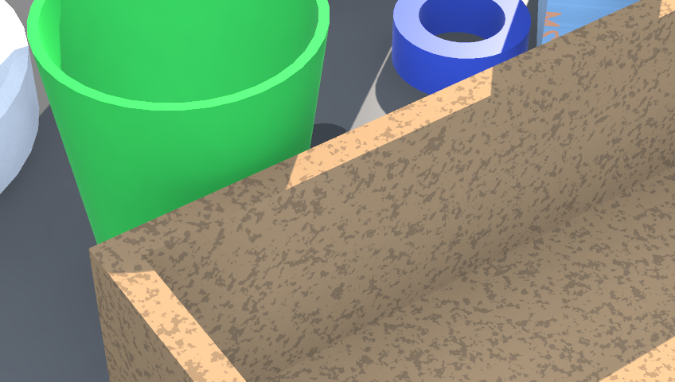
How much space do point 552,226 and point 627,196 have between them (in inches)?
1.24

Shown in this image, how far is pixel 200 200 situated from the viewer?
364 millimetres

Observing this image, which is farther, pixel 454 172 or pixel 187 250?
pixel 454 172

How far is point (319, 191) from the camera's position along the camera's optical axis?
37.6 centimetres

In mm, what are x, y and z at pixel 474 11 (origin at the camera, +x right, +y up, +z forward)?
(52, 68, 535)

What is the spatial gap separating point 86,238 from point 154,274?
0.121 m

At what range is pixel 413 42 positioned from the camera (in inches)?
19.93

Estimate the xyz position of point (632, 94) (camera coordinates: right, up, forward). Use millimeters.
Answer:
(92, 30, 440)

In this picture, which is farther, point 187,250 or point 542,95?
point 542,95

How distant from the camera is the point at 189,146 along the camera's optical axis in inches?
14.21

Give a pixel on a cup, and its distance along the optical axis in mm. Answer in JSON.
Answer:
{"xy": [176, 64], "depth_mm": 431}

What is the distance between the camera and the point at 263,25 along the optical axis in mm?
416

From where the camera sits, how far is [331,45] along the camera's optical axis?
1.758ft

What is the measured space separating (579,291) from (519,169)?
4.5 cm

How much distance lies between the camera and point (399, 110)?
0.391 m

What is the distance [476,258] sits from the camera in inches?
17.40

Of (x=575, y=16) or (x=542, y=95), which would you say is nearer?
(x=542, y=95)

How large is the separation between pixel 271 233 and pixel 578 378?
0.107 metres
